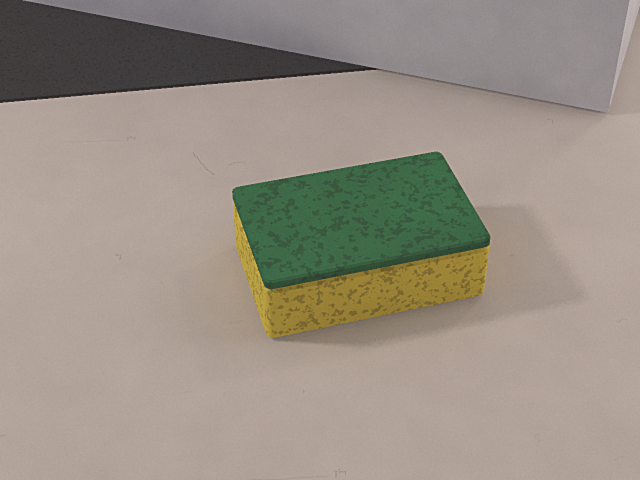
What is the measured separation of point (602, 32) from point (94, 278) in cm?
32.0

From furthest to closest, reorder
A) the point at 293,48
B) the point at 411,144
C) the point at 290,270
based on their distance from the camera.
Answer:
the point at 293,48, the point at 411,144, the point at 290,270

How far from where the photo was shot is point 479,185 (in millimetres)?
677

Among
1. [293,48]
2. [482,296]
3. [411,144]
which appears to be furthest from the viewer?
[293,48]

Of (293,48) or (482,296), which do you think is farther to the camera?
(293,48)

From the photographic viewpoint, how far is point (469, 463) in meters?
0.532

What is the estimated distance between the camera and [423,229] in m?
0.589

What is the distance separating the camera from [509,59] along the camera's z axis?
72.5cm

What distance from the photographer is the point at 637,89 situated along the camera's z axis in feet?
2.454

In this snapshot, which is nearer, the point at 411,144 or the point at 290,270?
the point at 290,270

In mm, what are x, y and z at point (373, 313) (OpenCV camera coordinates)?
(26, 36, 595)

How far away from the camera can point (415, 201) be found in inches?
23.81

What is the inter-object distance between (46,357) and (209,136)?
189 mm

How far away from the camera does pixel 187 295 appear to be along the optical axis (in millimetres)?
612

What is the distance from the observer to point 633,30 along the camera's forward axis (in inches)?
31.47

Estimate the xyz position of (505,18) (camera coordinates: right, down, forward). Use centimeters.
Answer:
(10.9, -13.0, 70.8)

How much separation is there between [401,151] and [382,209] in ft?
0.356

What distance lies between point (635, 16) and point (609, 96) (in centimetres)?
10.3

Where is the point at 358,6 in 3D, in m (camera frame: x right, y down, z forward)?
(0.024, -0.143, 0.737)

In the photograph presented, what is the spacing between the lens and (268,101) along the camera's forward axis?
0.739 m

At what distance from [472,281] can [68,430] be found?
8.20 inches

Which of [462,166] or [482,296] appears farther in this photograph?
[462,166]

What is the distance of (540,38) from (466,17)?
0.045 meters
